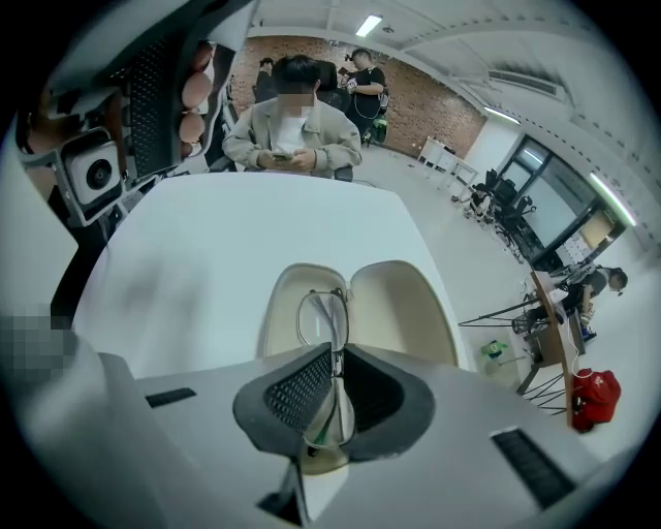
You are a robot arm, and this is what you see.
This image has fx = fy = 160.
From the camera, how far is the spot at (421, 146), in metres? 3.43
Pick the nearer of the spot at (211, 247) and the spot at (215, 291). spot at (215, 291)
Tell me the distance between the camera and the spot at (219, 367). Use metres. 0.11
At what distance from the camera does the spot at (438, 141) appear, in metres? 3.01
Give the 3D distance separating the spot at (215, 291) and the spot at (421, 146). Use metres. 5.51
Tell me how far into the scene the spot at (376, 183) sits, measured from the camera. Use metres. 2.26
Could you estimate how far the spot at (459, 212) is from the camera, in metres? 2.45
